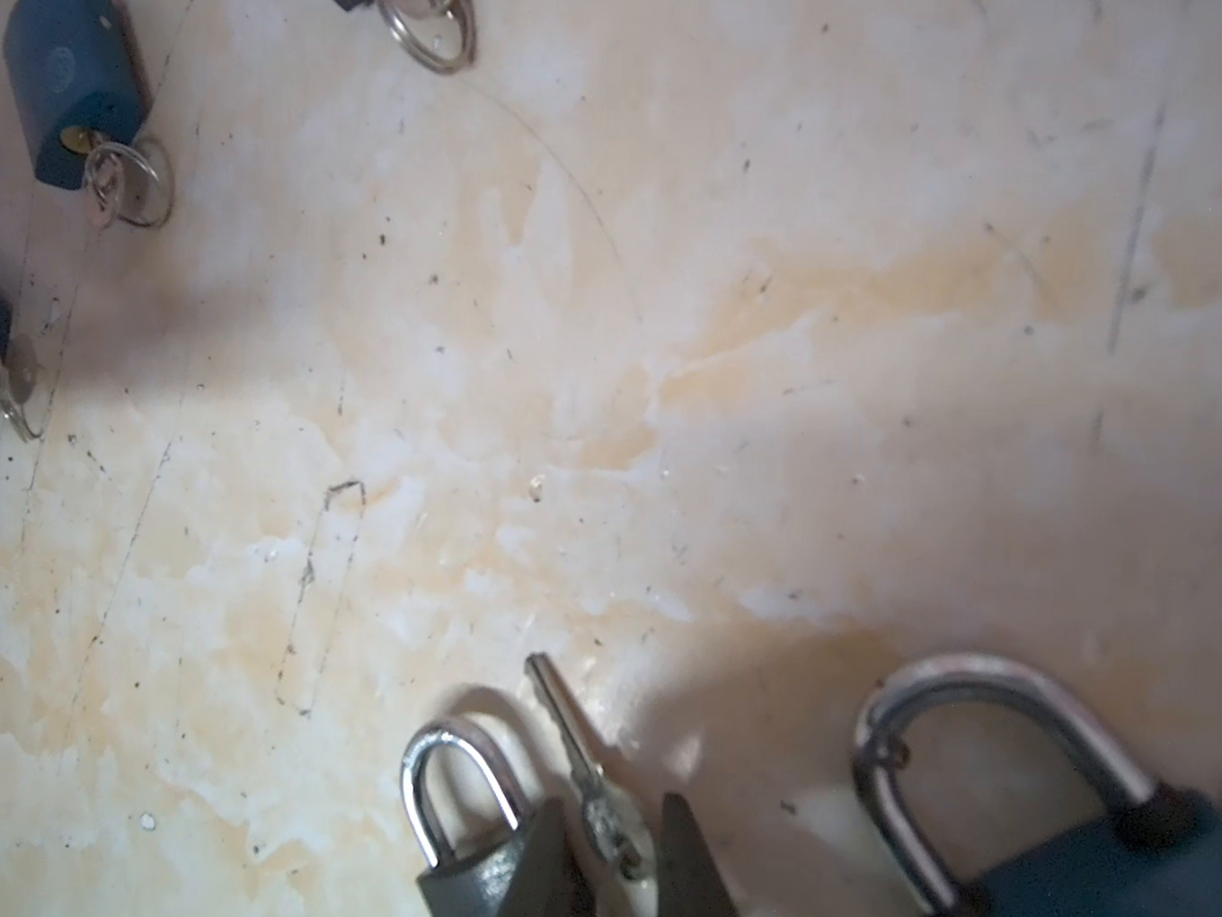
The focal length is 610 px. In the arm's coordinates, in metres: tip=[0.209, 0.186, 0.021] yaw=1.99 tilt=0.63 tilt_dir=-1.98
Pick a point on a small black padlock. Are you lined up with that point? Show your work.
Small black padlock: pixel (468, 878)
Spot straight below the gripper: (631, 800)
Error right in the image: about -0.026 m
Error up in the image: about -0.014 m
Image right, in the arm's axes = (cos(yaw), sin(yaw)) = (cos(1.99), sin(1.99)) = (-0.407, 0.913)
Image up, in the arm's axes = (-sin(yaw), cos(yaw)) = (-0.913, -0.407)
Move = error right * image right + error up * image up = -0.026 * (-0.407, 0.913) + (-0.014) * (-0.913, -0.407) = (0.023, -0.018) m
New position = tip + move = (0.209, 0.186) + (0.023, -0.018) = (0.232, 0.168) m
Length of the move = sqrt(0.023^2 + (-0.018)^2) = 0.029 m
Lined up (within 0.02 m)? 0.029 >= 0.02, so no
